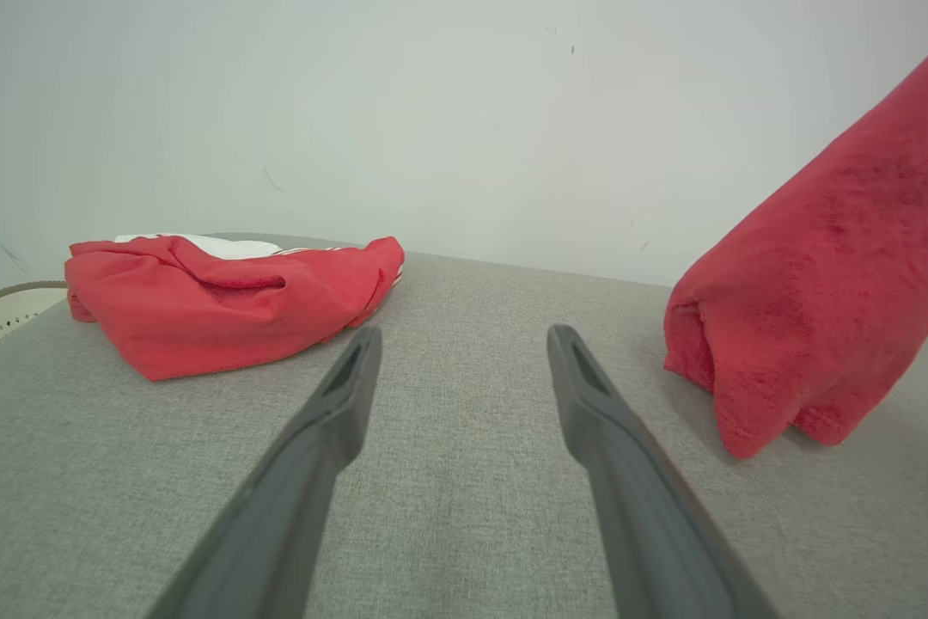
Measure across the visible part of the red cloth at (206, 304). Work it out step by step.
Real size ≈ 21.7 cm
Edge pixels: (72, 314), (387, 292)
Apparent size = sqrt((387 - 72)^2 + (314 - 292)^2) = 316 px
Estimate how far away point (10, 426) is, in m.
0.203
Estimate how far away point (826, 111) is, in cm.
54.4
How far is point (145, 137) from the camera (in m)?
0.559
